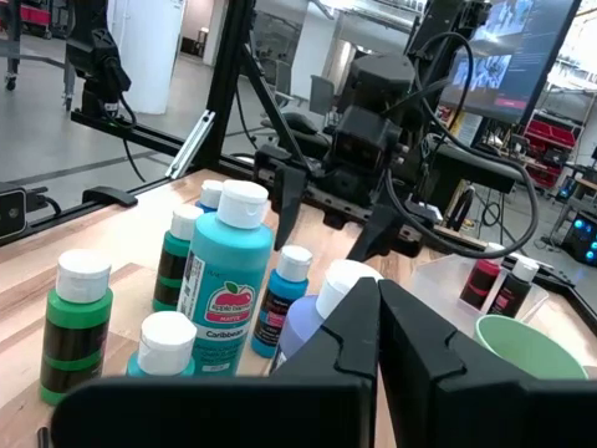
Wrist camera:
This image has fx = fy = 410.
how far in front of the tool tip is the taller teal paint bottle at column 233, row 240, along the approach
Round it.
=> 5 inches
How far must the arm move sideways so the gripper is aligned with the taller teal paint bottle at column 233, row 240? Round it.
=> 3 inches left
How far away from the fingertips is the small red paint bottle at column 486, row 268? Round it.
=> 18 inches
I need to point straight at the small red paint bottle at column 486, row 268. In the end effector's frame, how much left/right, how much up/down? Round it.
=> 7 inches right and 7 inches down
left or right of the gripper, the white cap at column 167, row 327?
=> left
